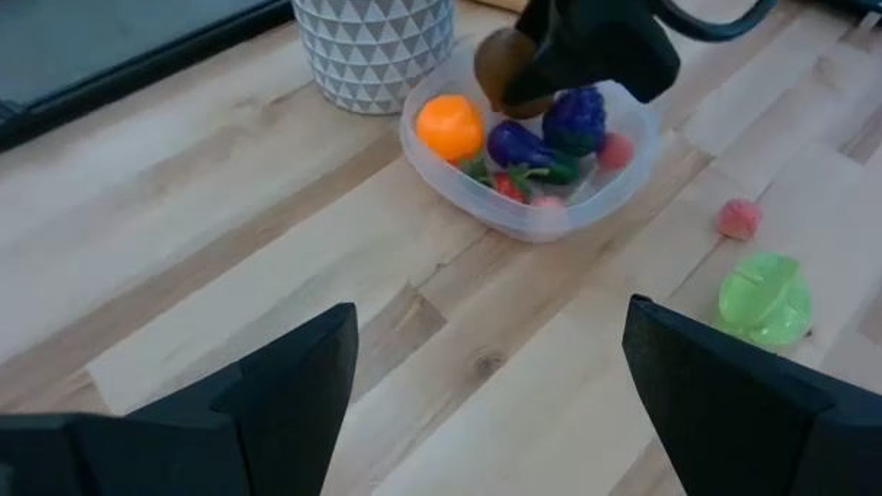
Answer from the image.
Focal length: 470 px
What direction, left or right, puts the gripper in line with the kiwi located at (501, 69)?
Right.
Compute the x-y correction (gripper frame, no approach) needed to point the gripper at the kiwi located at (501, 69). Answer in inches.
1 inch right, then 2 inches up.
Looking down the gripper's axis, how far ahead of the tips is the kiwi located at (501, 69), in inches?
9 inches.
